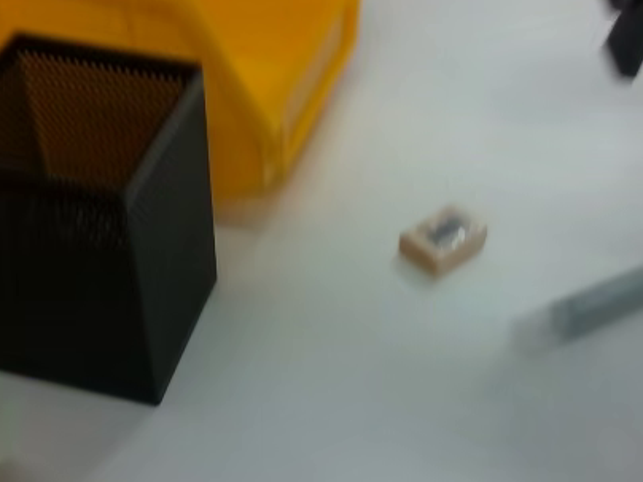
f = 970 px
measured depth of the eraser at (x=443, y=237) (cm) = 45.2
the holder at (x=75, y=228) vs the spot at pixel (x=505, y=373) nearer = holder at (x=75, y=228)
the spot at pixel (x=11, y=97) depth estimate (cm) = 35.8
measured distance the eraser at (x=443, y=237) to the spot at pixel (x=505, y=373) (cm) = 7.7
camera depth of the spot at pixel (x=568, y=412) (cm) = 38.8
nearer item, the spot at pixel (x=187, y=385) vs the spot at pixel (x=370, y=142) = spot at pixel (x=187, y=385)
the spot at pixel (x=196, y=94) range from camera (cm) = 35.0
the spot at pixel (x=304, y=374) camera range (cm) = 39.6
